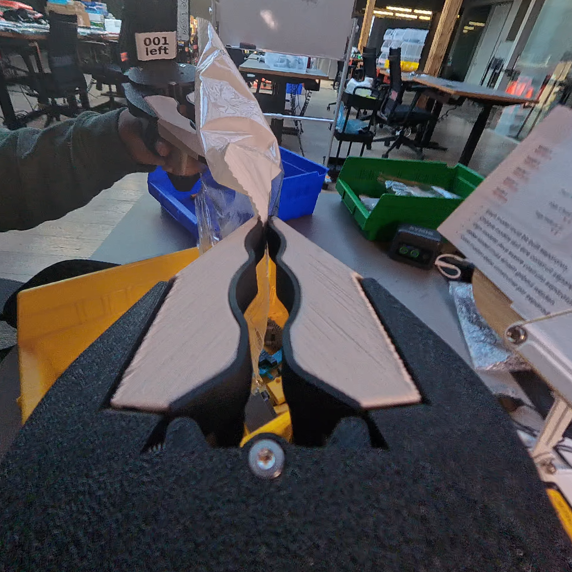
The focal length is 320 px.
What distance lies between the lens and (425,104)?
3869mm

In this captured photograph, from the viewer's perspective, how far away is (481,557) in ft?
0.157

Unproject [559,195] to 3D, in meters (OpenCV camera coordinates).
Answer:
(0.195, -0.068, 0.237)

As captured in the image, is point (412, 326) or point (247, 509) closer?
point (247, 509)

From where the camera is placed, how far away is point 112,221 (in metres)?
1.819

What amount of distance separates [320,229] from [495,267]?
1.335 ft

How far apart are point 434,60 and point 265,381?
588.0 cm

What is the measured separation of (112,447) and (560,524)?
2.83 inches

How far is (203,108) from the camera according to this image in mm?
141

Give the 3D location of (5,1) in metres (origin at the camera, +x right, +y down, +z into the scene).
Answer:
(-3.399, -3.446, 3.350)

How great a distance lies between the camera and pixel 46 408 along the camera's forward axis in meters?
0.063

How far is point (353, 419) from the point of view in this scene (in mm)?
65

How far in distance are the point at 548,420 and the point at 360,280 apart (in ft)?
0.865

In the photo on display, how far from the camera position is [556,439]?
0.291m

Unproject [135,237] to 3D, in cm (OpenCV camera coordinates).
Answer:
(-26.1, -8.8, 53.9)

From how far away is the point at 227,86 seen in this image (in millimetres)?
145

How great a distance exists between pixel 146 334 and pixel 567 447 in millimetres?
430

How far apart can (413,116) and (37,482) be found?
150.96 inches

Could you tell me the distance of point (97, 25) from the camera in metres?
4.192
